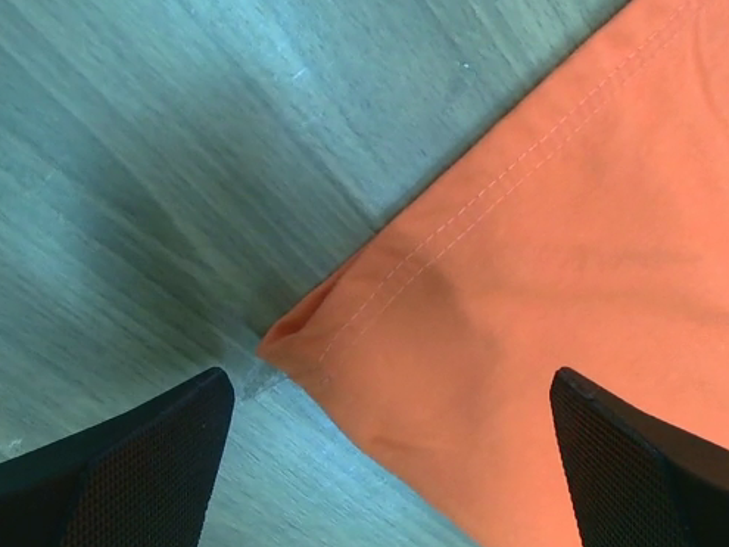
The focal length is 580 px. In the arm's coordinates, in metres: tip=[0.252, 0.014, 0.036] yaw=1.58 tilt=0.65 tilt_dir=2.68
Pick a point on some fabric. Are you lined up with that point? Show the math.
Fabric: at (661, 230)
Where the gripper would land if it went straight down: (365, 352)
Error right in the picture ≈ 0.101 m
Error up in the picture ≈ 0.030 m
Picture right, in the arm's axes = (cos(yaw), sin(yaw)) = (cos(1.58), sin(1.58)) = (-0.009, 1.000)
Picture up, in the arm's axes = (-sin(yaw), cos(yaw)) = (-1.000, -0.009)
Move = error right × picture right + error up × picture up = 0.101 × (-0.009, 1.000) + 0.030 × (-1.000, -0.009) = (-0.031, 0.101) m
Target = tip + move = (0.252, 0.014) + (-0.031, 0.101) = (0.221, 0.115) m
Length of the move = √((-0.031)² + 0.101²) = 0.106 m
Lined up (within 0.02 m)? 0.106 ≥ 0.02, so no
